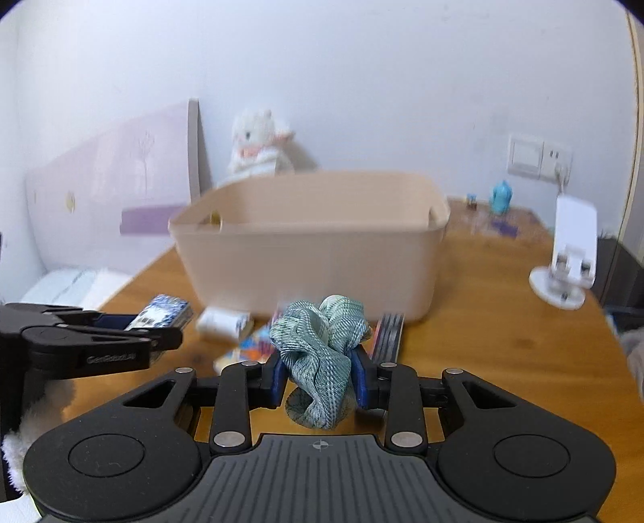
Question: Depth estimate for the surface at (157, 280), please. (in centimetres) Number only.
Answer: 42.1

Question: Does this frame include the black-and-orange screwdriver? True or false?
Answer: false

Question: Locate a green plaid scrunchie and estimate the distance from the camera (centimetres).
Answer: (318, 342), 12.0 cm

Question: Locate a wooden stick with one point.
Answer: wooden stick not found

